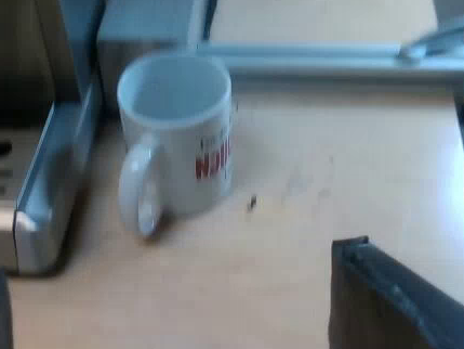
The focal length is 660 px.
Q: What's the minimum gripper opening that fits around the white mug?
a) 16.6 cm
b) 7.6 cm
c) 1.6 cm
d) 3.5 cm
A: b)
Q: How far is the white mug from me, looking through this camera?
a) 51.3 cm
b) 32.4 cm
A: a)
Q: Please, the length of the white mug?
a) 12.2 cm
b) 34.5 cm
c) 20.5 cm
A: a)
